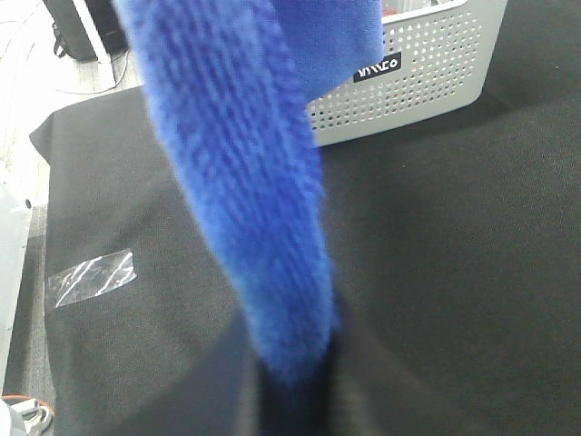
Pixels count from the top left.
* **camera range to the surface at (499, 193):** 42.1 cm
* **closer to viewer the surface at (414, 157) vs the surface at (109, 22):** the surface at (414, 157)
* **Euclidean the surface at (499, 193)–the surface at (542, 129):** 10.1 cm
